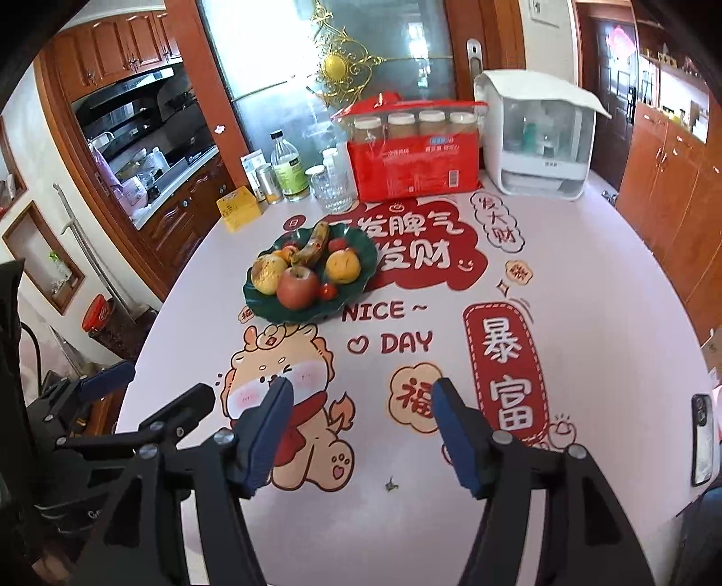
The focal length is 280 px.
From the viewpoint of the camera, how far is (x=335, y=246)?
47.4 centimetres

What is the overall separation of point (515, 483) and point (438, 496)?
0.239 m

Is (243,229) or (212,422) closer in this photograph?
(212,422)

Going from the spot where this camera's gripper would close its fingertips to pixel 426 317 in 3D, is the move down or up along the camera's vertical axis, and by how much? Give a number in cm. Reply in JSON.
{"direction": "up", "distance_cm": 2.6}

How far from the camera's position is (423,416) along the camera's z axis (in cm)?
30.0

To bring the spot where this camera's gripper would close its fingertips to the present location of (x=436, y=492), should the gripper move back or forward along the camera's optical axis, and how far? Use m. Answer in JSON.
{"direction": "forward", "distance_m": 0.113}

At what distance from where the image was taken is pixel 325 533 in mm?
231

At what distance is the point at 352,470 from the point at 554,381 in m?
0.275

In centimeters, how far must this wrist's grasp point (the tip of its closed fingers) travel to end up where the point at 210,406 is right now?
9.0

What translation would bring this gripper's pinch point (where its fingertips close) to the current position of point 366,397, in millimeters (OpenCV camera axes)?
(4, 72, 200)

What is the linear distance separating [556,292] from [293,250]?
0.453m

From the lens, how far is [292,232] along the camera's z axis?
588 mm

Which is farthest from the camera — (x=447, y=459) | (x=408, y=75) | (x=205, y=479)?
(x=408, y=75)

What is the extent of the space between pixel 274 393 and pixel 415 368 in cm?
26.0

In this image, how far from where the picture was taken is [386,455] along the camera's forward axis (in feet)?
0.917

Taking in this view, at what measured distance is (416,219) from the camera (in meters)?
0.535

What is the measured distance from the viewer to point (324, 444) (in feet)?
0.984

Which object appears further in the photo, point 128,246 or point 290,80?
point 128,246

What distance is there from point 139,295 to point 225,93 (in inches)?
49.15

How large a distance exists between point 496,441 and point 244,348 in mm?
408

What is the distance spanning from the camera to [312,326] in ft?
1.357

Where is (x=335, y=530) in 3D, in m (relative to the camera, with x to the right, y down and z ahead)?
(-0.029, 0.243, 0.232)

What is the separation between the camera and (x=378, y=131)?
464mm

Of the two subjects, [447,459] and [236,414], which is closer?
[447,459]

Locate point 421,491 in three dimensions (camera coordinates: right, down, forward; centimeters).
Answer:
(6.4, 19.6, 24.7)

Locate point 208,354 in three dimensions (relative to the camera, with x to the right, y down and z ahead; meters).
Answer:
(-0.264, 0.075, 0.418)

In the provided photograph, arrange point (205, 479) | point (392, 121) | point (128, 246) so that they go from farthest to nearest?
point (128, 246) → point (392, 121) → point (205, 479)
